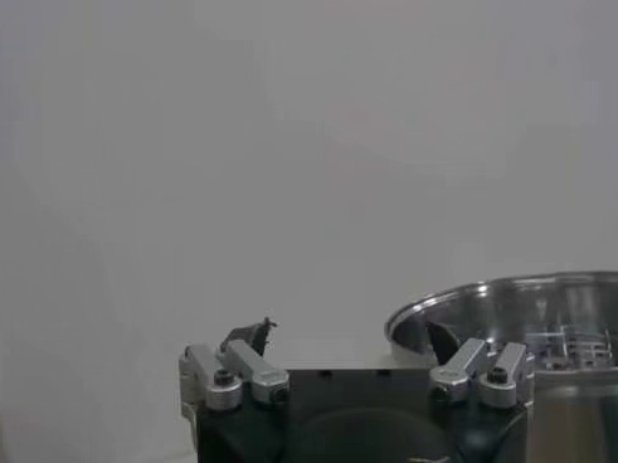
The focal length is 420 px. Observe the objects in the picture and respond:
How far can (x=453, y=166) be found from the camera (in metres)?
0.692

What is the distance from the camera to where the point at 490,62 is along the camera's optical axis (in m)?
0.680

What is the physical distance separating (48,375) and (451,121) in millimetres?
775

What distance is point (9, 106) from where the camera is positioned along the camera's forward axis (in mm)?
628

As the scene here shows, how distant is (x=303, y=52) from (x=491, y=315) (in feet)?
1.573

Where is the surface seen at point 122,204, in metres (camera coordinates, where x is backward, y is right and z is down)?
(-0.656, -0.289, -0.042)

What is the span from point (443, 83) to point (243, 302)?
0.491 m

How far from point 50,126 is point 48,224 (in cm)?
14.8

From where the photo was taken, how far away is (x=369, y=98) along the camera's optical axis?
67.2cm

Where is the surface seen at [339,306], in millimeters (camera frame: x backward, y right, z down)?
(-700, 52, 127)

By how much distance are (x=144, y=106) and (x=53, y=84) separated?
0.132 metres

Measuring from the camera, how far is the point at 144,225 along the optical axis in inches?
26.04

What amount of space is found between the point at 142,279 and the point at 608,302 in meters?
0.640

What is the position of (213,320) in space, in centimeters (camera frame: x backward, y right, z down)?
(-68.6, -15.6, 14.5)

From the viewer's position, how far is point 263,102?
660 mm

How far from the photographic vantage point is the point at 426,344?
455 mm

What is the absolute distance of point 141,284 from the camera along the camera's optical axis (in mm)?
670

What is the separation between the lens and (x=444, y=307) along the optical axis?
0.487 m
